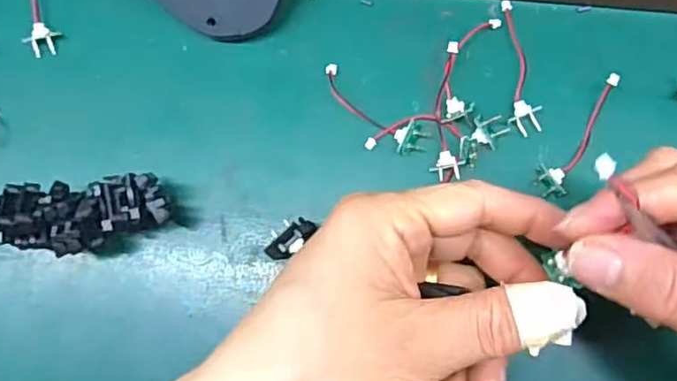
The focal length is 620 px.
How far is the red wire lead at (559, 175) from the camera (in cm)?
28.0
